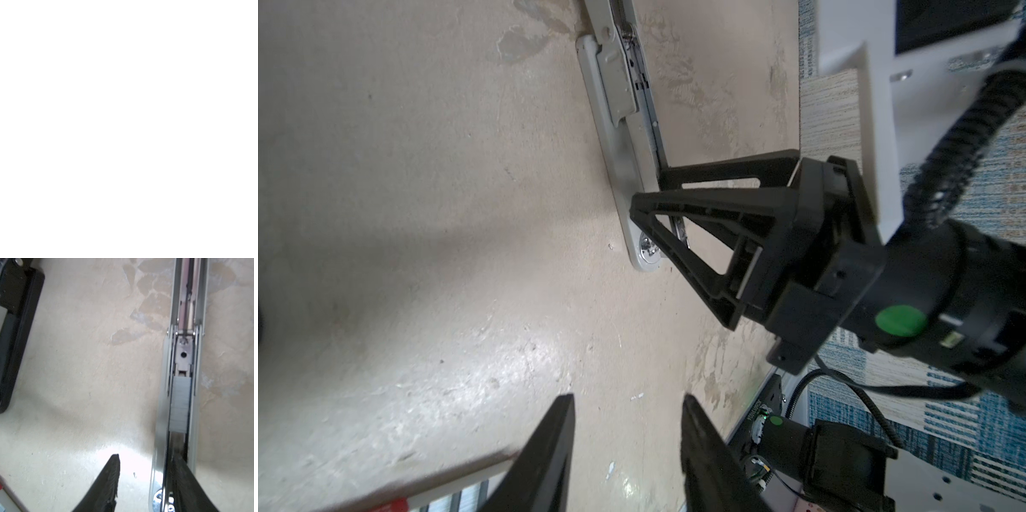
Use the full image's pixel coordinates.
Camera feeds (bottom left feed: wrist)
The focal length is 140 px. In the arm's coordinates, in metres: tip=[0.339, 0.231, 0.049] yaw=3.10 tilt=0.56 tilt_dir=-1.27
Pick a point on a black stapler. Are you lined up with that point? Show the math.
Black stapler: pixel (0, 346)
Where the gripper would land: (151, 445)
Gap right in the image ≈ -0.154 m
Gap up in the image ≈ 0.089 m
Image right, in the arm's axes = (cos(yaw), sin(yaw)) = (cos(3.10), sin(3.10)) = (-0.999, 0.042)
Image up, in the arm's axes = (-sin(yaw), cos(yaw)) = (-0.042, -0.999)
Move = gap right · image right + gap up · image up = -0.154 · (-0.999, 0.042) + 0.089 · (-0.042, -0.999) = (0.150, -0.095) m
Target = tip + move = (0.339, 0.231) + (0.150, -0.095) = (0.489, 0.136) m
Length of the move = √(0.150² + (-0.095)²) = 0.178 m
Lined up (within 0.02 m)? 0.178 ≥ 0.02, so no
